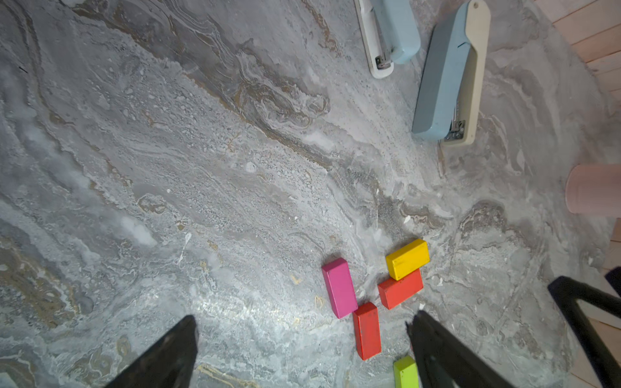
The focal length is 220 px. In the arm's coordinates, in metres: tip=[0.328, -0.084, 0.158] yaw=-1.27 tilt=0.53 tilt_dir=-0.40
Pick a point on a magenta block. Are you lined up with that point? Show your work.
Magenta block: pixel (337, 276)
Spot straight below the gripper: (257, 240)
Offset right in the picture ≈ 0.086 m
Offset up in the picture ≈ -0.044 m
Picture right, in the arm's axes = (cos(yaw), sin(yaw)) = (cos(-1.27), sin(-1.27)) = (0.296, -0.955)
Picture up, in the arm's axes = (-sin(yaw), cos(yaw)) = (0.955, 0.296)
Move = offset right × picture right + offset up × picture up = 0.086 × (0.296, -0.955) + (-0.044) × (0.955, 0.296) = (-0.017, -0.095) m
Goal = tip + move = (0.328, -0.084) + (-0.017, -0.095) = (0.311, -0.179) m
Distance to move = √((-0.017)² + (-0.095)²) = 0.097 m
Lined up (within 0.02 m)? 0.097 ≥ 0.02, so no
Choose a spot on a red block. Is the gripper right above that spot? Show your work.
Red block: pixel (365, 316)
Spot straight below the gripper: (257, 240)
Offset right in the picture ≈ 0.125 m
Offset up in the picture ≈ -0.096 m
Picture right, in the arm's axes = (cos(yaw), sin(yaw)) = (cos(-1.27), sin(-1.27)) = (0.296, -0.955)
Picture up, in the arm's axes = (-sin(yaw), cos(yaw)) = (0.955, 0.296)
Move = offset right × picture right + offset up × picture up = 0.125 × (0.296, -0.955) + (-0.096) × (0.955, 0.296) = (-0.055, -0.148) m
Goal = tip + move = (0.328, -0.084) + (-0.055, -0.148) = (0.273, -0.232) m
Distance to move = √((-0.055)² + (-0.148)²) = 0.158 m
Lined up (within 0.02 m)? 0.158 ≥ 0.02, so no
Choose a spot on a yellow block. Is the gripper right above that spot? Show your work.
Yellow block: pixel (410, 257)
Spot straight below the gripper: (257, 240)
Offset right in the picture ≈ 0.191 m
Offset up in the picture ≈ -0.035 m
Picture right, in the arm's axes = (cos(yaw), sin(yaw)) = (cos(-1.27), sin(-1.27)) = (0.296, -0.955)
Picture up, in the arm's axes = (-sin(yaw), cos(yaw)) = (0.955, 0.296)
Move = offset right × picture right + offset up × picture up = 0.191 × (0.296, -0.955) + (-0.035) × (0.955, 0.296) = (0.023, -0.193) m
Goal = tip + move = (0.328, -0.084) + (0.023, -0.193) = (0.351, -0.277) m
Distance to move = √(0.023² + (-0.193)²) = 0.194 m
Lined up (within 0.02 m)? 0.194 ≥ 0.02, so no
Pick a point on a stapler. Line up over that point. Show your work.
Stapler: pixel (451, 82)
Spot straight below the gripper: (257, 240)
Offset right in the picture ≈ 0.215 m
Offset up in the picture ≈ 0.161 m
Picture right, in the arm's axes = (cos(yaw), sin(yaw)) = (cos(-1.27), sin(-1.27)) = (0.296, -0.955)
Picture up, in the arm's axes = (-sin(yaw), cos(yaw)) = (0.955, 0.296)
Move = offset right × picture right + offset up × picture up = 0.215 × (0.296, -0.955) + 0.161 × (0.955, 0.296) = (0.217, -0.158) m
Goal = tip + move = (0.328, -0.084) + (0.217, -0.158) = (0.545, -0.242) m
Distance to move = √(0.217² + (-0.158)²) = 0.268 m
Lined up already (within 0.02 m)? 0.268 ≥ 0.02, so no
